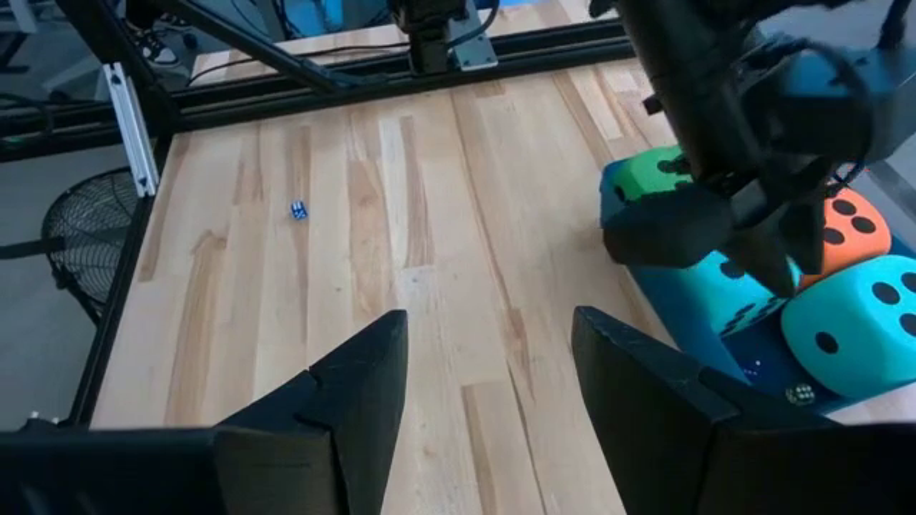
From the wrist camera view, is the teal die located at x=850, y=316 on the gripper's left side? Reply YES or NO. NO.
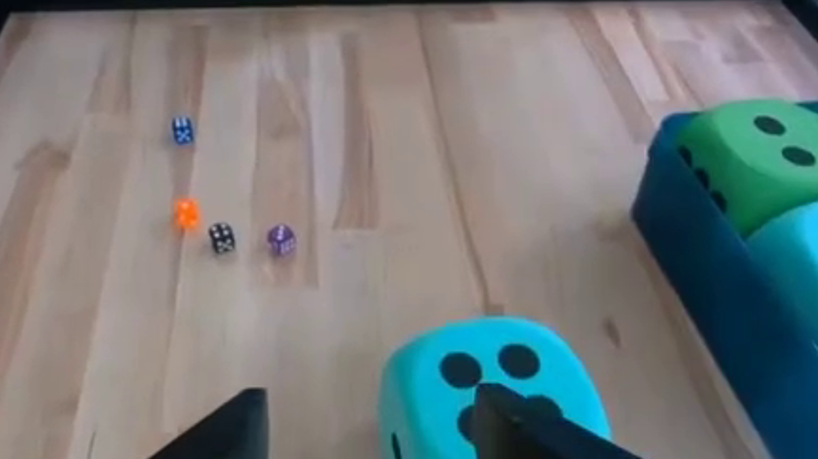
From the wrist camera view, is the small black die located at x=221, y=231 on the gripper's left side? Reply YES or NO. YES.
